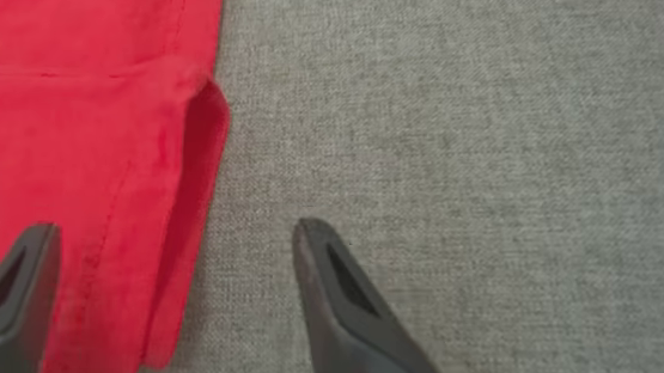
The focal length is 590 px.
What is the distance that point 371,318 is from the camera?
8.8 cm

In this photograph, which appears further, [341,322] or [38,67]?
[38,67]

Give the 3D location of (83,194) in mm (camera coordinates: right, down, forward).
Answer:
(-56, 2, 126)

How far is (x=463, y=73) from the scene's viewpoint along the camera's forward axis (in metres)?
0.154

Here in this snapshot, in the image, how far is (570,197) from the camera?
0.138m

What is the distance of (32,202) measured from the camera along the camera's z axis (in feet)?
0.410

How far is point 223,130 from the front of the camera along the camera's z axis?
140 millimetres

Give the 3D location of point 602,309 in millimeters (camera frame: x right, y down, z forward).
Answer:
(51, 23, 127)

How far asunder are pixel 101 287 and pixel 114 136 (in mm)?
37

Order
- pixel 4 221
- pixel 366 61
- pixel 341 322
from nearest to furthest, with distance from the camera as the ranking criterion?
1. pixel 341 322
2. pixel 4 221
3. pixel 366 61

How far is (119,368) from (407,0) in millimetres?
120

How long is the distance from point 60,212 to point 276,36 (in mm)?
76

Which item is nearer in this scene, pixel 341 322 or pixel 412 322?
pixel 341 322

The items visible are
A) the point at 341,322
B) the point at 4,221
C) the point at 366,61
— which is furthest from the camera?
the point at 366,61

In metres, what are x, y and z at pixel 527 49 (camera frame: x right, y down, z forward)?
(0.046, -0.034, 0.157)

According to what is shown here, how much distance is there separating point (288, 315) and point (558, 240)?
5.7cm

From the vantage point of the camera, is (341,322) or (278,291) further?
(278,291)

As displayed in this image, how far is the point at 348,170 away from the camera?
5.56 inches

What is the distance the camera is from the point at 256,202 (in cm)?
13.8

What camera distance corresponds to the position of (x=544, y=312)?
12.7 centimetres

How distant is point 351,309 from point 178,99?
0.068 metres

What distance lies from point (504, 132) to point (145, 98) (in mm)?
83

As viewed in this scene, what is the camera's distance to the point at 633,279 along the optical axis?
0.130 m
